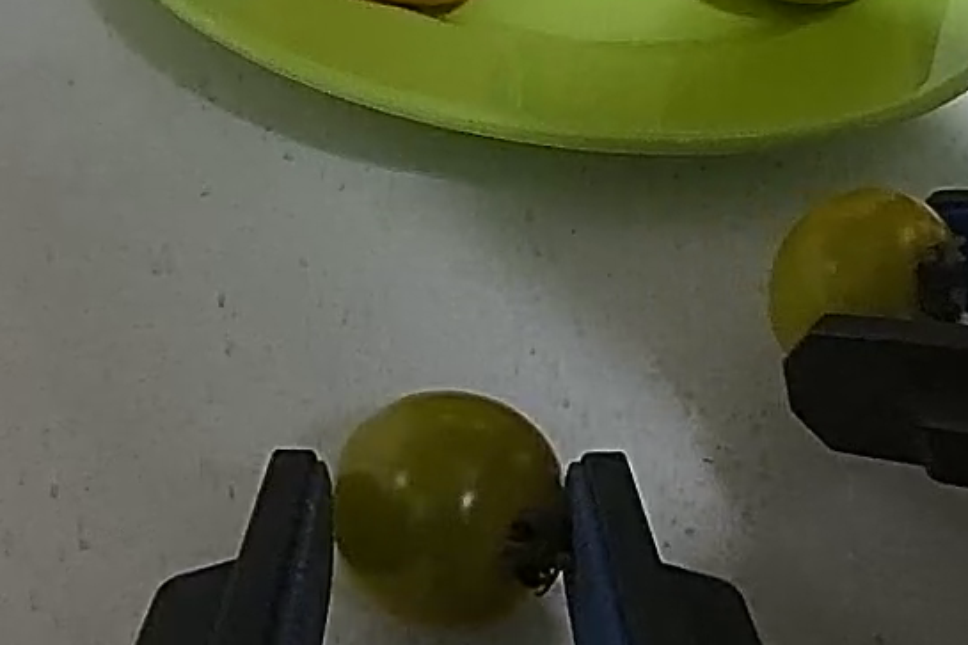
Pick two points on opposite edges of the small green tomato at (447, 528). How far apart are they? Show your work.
Actual span ≈ 2.7 cm
Endpoints: (447, 391), (447, 628)
Span in the image = 628 - 391 = 237 px
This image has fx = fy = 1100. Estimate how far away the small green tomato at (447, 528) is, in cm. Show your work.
Depth = focal length · actual span / span in the image = 1100 · 2.7 / 237 = 12.5 cm
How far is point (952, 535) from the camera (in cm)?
14.2
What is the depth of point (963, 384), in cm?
11.2
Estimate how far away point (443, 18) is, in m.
0.204
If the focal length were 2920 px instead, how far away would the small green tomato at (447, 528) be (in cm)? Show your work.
Depth = focal length · actual span / span in the image = 2920 · 2.7 / 237 = 33.3 cm
